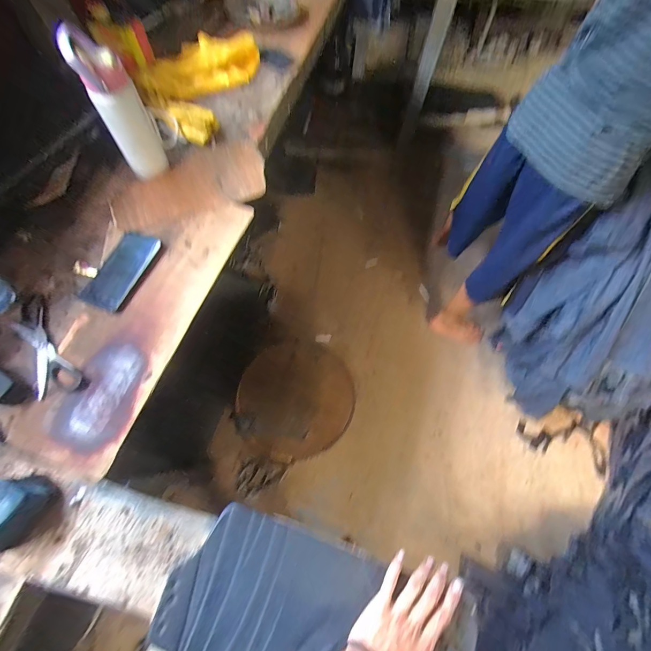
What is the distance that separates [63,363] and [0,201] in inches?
12.01

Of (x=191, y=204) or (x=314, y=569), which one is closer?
(x=314, y=569)

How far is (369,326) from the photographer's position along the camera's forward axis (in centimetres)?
147.0

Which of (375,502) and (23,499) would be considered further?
(375,502)

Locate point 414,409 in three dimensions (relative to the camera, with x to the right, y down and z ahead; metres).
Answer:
(0.358, 0.339, 1.328)

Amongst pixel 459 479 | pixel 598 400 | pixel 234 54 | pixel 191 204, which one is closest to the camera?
pixel 191 204

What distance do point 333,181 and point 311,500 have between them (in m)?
1.44

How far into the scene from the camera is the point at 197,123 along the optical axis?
729 millimetres

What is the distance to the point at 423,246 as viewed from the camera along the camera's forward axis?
1.57 meters

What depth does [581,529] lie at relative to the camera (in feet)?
3.97

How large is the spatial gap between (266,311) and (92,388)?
2.925 feet

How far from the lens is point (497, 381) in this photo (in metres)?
1.41

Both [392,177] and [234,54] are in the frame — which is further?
[392,177]

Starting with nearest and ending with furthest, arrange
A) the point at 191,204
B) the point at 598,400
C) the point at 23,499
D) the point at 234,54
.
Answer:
the point at 23,499 → the point at 191,204 → the point at 234,54 → the point at 598,400

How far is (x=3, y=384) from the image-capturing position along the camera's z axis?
501 mm

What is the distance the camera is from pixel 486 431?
131.3 cm

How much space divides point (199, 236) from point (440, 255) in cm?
117.6

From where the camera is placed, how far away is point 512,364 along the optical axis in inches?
49.26

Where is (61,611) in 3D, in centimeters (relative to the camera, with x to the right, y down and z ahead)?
(-78.0, 84.4, 97.6)

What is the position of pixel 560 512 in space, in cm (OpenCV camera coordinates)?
(88.2, 70.1, 124.2)

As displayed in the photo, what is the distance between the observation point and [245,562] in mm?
450

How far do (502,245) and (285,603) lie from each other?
1038mm

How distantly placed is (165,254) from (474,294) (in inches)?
39.52
